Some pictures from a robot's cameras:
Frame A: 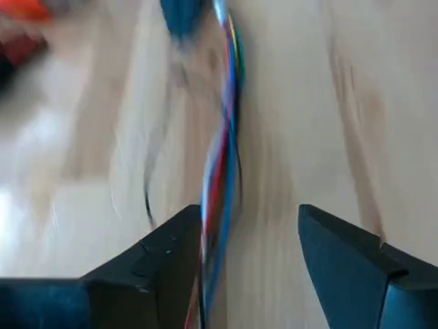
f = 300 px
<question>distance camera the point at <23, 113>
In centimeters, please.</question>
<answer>28.0 centimetres</answer>
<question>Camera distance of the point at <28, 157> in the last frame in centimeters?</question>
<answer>24.9 centimetres</answer>
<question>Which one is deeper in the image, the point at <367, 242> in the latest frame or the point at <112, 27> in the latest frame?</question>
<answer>the point at <112, 27> in the latest frame</answer>
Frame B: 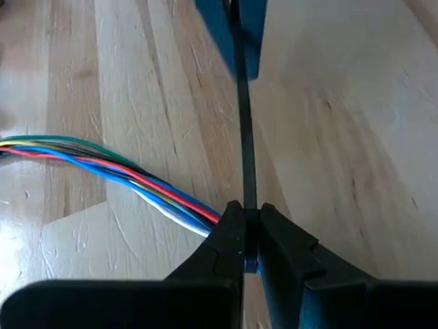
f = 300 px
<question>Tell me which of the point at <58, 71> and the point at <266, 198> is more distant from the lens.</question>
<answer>the point at <58, 71></answer>
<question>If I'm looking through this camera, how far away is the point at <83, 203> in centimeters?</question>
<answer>16.1 centimetres</answer>
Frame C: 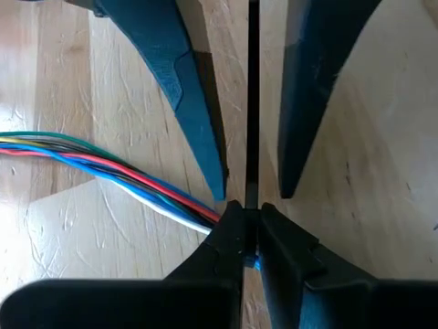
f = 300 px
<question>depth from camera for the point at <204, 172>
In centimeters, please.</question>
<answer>10.2 centimetres</answer>
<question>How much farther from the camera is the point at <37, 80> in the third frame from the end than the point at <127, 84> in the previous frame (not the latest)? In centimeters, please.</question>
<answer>11.9 centimetres</answer>
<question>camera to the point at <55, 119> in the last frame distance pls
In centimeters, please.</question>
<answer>17.7 centimetres</answer>
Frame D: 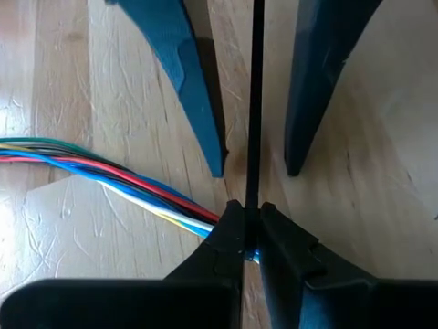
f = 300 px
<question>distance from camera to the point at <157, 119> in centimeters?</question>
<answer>14.8 centimetres</answer>
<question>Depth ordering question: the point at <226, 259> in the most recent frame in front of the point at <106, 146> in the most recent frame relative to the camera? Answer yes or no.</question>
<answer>yes</answer>
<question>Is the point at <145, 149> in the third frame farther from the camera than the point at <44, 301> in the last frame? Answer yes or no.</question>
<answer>yes</answer>
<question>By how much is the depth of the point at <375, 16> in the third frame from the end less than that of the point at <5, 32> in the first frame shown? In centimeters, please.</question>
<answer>21.9 centimetres</answer>
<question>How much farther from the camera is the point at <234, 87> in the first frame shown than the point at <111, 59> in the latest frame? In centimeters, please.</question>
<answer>5.9 centimetres</answer>
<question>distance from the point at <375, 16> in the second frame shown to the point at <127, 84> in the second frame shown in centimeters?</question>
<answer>14.0 centimetres</answer>
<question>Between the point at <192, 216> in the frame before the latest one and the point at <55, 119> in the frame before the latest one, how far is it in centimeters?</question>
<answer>11.3 centimetres</answer>
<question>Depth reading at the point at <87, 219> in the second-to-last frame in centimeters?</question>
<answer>14.5 centimetres</answer>
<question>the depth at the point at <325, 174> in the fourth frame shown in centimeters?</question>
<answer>11.4 centimetres</answer>
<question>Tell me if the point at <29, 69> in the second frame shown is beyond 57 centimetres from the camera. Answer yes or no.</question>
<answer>no</answer>
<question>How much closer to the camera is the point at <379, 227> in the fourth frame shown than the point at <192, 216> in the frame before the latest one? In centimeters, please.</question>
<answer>2.1 centimetres</answer>
